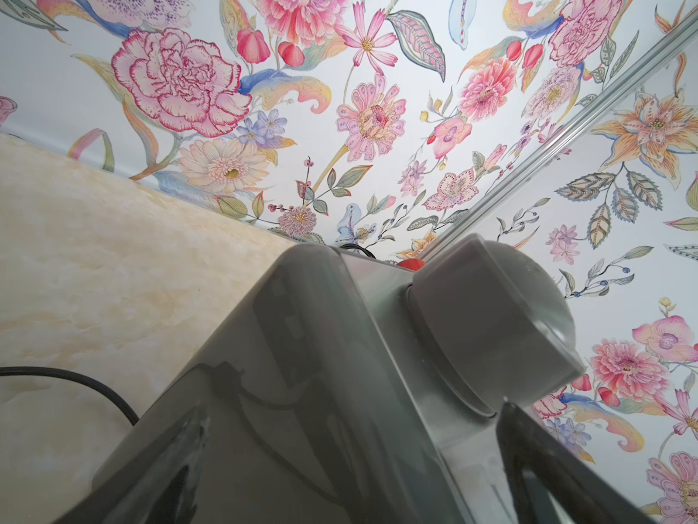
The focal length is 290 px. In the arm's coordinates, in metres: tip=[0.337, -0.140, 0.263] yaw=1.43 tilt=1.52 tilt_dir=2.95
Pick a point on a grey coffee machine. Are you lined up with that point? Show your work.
Grey coffee machine: pixel (328, 413)
Where the gripper would land if it went straight down: below the image
Offset right in the image ≈ -0.013 m
Offset up in the image ≈ -0.003 m
Image right, in the arm's axes = (cos(yaw), sin(yaw)) = (cos(1.43), sin(1.43)) = (0.140, 0.990)
Image up, in the arm's axes = (-sin(yaw), cos(yaw)) = (-0.990, 0.140)
Move = offset right × image right + offset up × image up = -0.013 × (0.140, 0.990) + (-0.003) × (-0.990, 0.140) = (0.001, -0.013) m
New position = tip + move = (0.337, -0.140) + (0.001, -0.013) = (0.338, -0.153) m
Length of the move = √(0.001² + (-0.013)²) = 0.013 m
Lined up (within 0.02 m)? 0.013 < 0.02, so yes
